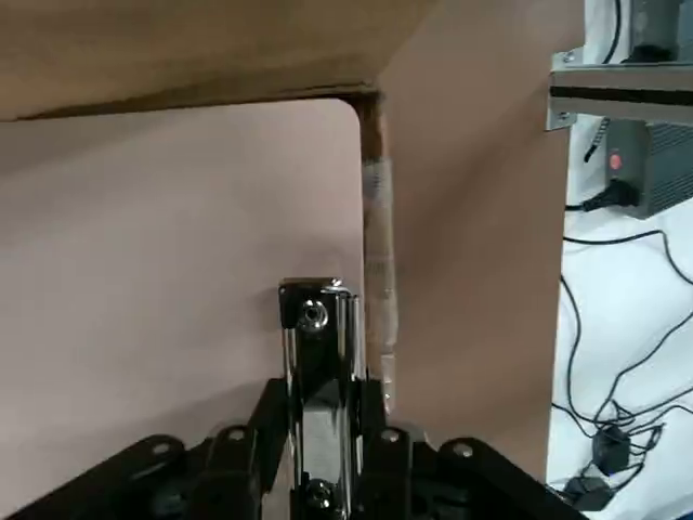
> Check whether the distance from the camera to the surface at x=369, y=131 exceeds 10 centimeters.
Yep
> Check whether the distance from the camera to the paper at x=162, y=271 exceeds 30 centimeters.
Nope
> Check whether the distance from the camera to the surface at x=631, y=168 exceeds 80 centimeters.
Nope
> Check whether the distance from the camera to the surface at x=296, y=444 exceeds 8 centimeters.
Yep
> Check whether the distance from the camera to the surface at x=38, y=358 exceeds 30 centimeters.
Nope
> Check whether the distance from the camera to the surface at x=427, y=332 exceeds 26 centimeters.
Yep
